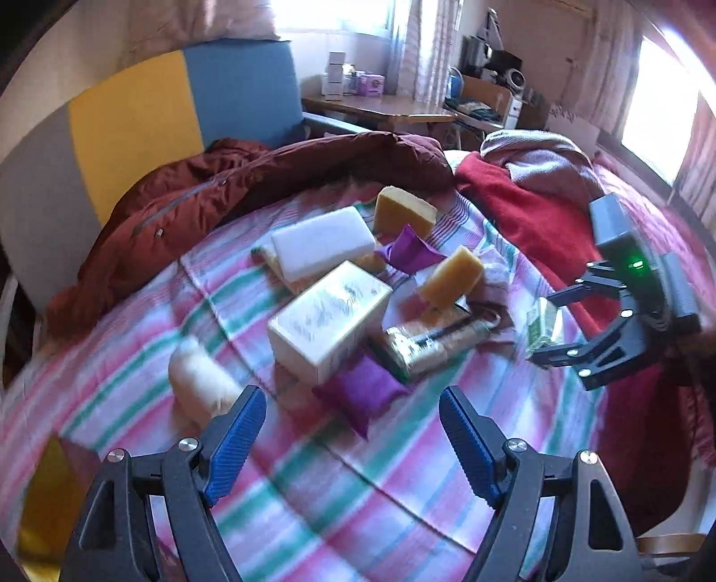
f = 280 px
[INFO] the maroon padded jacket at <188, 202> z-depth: 29.4 centimetres
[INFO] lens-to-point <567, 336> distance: 26.5 centimetres
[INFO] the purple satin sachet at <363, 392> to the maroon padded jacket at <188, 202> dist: 31.7 centimetres
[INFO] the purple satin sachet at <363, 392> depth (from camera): 19.5 centimetres
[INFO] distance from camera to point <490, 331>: 26.2 centimetres
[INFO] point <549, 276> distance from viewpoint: 30.7 centimetres
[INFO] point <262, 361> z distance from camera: 23.2 centimetres
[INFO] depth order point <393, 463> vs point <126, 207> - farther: point <126, 207>
